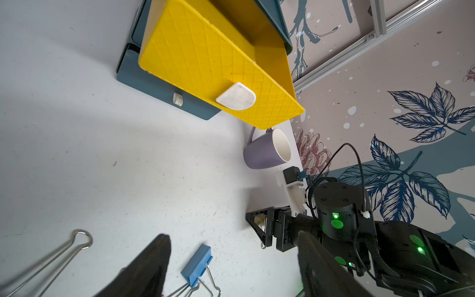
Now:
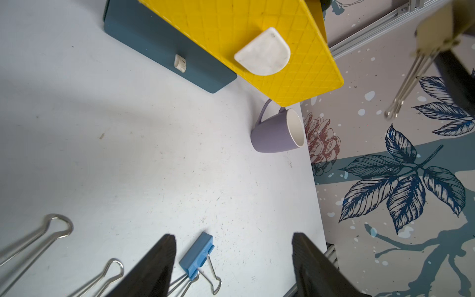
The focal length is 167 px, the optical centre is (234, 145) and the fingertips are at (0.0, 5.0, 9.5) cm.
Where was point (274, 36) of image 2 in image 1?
[241, 87]
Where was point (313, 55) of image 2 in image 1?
[274, 94]
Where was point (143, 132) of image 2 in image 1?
[148, 158]
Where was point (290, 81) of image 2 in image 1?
[263, 111]
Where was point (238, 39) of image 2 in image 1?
[218, 88]
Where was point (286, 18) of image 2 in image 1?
[248, 74]
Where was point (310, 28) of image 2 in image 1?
[267, 79]
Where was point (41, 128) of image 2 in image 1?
[69, 160]
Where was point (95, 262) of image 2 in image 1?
[109, 271]
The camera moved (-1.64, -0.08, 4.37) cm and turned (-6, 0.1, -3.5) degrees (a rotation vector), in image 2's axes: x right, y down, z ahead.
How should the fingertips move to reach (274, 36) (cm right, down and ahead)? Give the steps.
Same point in image 1: (241, 87)
Lens distortion: small
Corrected for the turn = (241, 87) rotated by (6, -0.1, 3.5) degrees = (245, 67)
Disparity in y = 67 - 36 = 31 px
Pixels from centre = 67 - 145 = -78 px
Depth = (focal length * move down - pixels from centre * move ahead) / disparity = (167 * (-0.08) - (-78) * 4.37) / 31 = (-13.36 - (-340.86)) / 31 = 327.5 / 31 = 10.6 cm
Right of the camera ~ 2.5 cm
Down from the camera ~ -6.4 cm
Offset = (right, down, depth) - fingertips = (2.5, -6.4, 10.6) - (0.0, 5.0, 9.5) = (2.5, -11.4, 1.1) cm
Would closing now pinch that exact spot? no
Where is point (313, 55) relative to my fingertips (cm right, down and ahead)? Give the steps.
Same point in image 1: (274, 94)
Lens distortion: small
Corrected for the turn = (274, 94) rotated by (6, -0.1, 3.5) degrees = (279, 77)
Disparity in x = 279 - 313 = -34 px
Pixels from centre = 279 - 234 = 45 px
Depth = (focal length * move right - pixels from centre * move ahead) / disparity = (167 * (-1.64) - 45 * 4.37) / (-34) = (-273.88 - 196.65) / (-34) = -470.53 / (-34) = 13.8 cm
Right of the camera ~ 6.6 cm
Down from the camera ~ -6.9 cm
Offset = (right, down, depth) - fingertips = (6.6, -6.9, 13.8) - (0.0, 5.0, 9.5) = (6.6, -11.9, 4.3) cm
Would closing now pinch that exact spot? no
